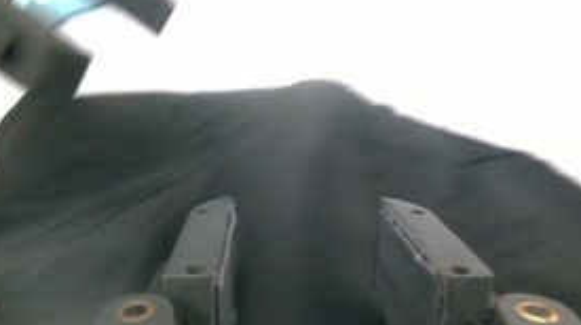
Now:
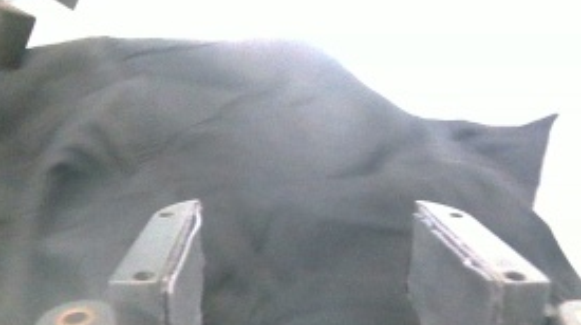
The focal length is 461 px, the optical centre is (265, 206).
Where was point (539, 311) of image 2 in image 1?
on the gripper
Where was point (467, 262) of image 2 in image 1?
on the gripper
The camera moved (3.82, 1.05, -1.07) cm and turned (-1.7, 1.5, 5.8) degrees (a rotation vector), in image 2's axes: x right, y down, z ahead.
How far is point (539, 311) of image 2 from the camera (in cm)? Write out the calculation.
Match in image 1: it moves with the camera, so can't triangulate
Estimated depth: about 6.8 cm
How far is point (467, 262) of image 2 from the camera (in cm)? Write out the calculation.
Match in image 1: it moves with the camera, so can't triangulate
Estimated depth: about 7.7 cm
